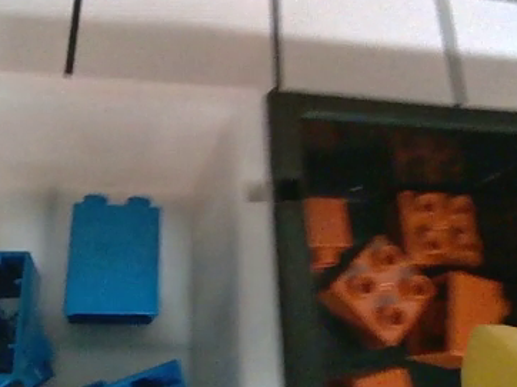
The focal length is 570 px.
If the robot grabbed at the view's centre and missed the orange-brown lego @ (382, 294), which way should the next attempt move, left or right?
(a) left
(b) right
b
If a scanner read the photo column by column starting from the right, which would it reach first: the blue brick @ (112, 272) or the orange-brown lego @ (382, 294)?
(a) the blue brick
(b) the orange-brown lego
b
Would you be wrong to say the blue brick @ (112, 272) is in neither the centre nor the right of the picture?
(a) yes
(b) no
b
